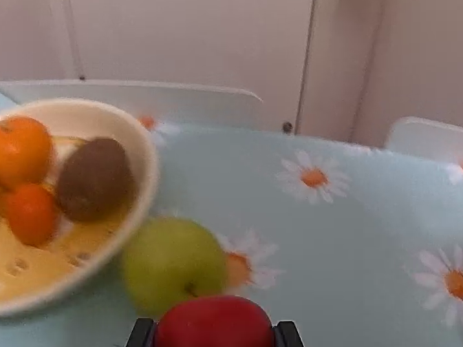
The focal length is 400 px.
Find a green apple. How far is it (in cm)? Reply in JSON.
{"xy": [171, 262], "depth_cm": 18.4}
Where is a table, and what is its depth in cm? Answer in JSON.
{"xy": [348, 235], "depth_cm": 25.3}
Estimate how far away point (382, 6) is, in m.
0.916
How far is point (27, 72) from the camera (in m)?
1.035
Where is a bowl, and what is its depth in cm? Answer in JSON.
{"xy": [123, 232], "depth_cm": 20.7}
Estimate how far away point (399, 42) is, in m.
0.785
